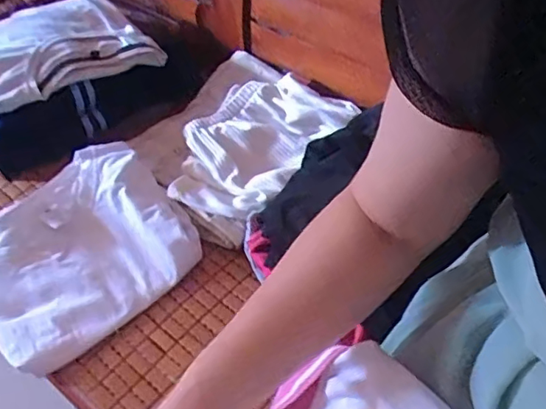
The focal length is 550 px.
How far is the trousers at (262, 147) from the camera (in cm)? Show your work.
Edge pixels: (185, 204), (305, 86)
True size ≈ 21.9 cm
Apparent size = √((305 - 185)² + (204 - 86)²) = 168 px
Depth = focal length × true size / apparent size = 550 × 21.9 / 168 = 71.7 cm
